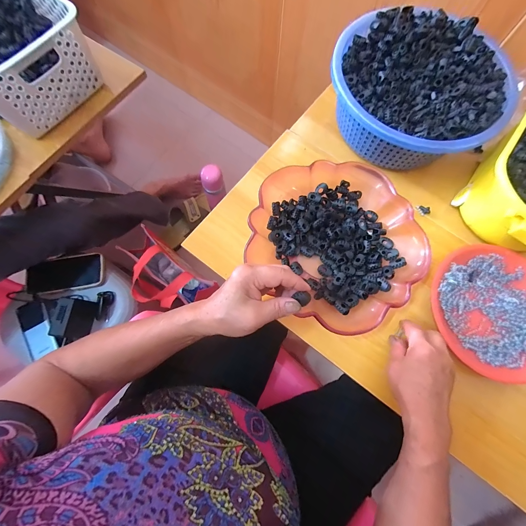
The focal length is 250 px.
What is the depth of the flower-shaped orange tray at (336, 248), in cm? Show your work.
Edge pixels: (244, 249), (430, 249)
Real span ≈ 28.0 cm
Span in the image = 430 - 244 = 186 px
Distance from the camera = focal length × real span / span in the image = 250 × 28.0 / 186 = 37.6 cm
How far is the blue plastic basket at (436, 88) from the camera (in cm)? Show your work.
Edge pixels: (332, 86), (519, 86)
Real span ≈ 30.9 cm
Span in the image = 519 - 332 = 187 px
Distance from the camera = focal length × real span / span in the image = 250 × 30.9 / 187 = 41.3 cm
